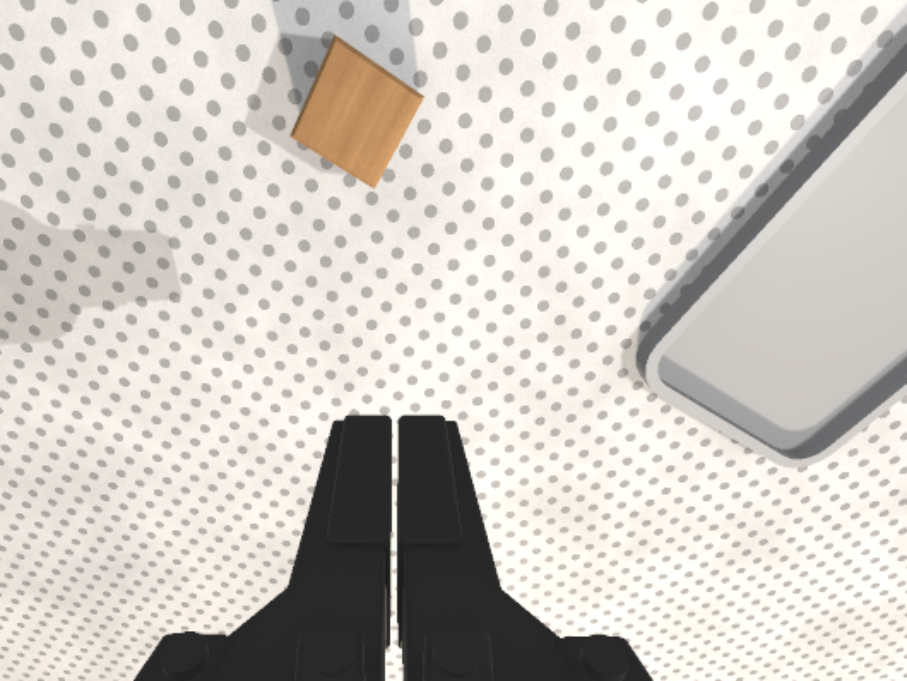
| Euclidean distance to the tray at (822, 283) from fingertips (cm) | 20.8 |
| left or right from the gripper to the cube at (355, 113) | left |
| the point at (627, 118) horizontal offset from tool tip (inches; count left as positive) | -3.1 |
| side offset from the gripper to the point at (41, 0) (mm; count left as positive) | +111 |
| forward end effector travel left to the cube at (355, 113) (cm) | 9.9 |
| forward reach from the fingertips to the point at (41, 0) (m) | 0.129 |
